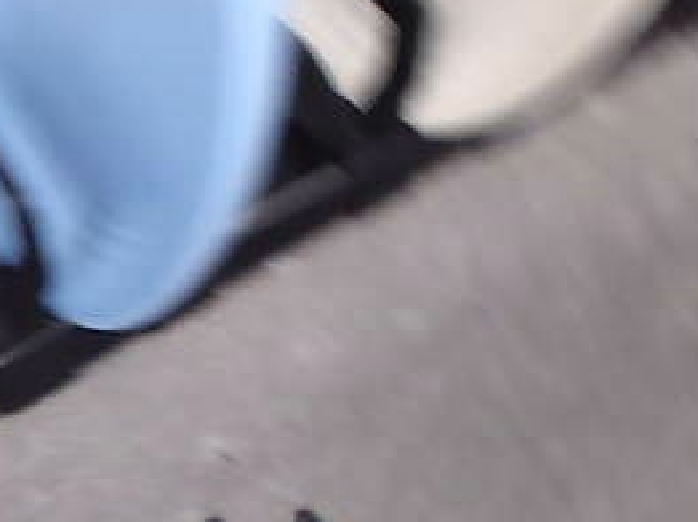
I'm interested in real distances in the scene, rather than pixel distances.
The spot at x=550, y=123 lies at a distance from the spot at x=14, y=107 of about 18.4 cm.
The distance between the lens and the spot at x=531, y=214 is 40.7 cm.
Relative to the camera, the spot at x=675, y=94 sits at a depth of 43.8 cm.
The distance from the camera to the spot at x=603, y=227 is 40.4 cm.
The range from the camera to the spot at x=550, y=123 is 43.0 cm.
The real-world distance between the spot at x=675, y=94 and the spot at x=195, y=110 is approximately 20.6 cm.
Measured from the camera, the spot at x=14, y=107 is 38.0 cm away.
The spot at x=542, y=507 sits 34.6 cm from the camera.
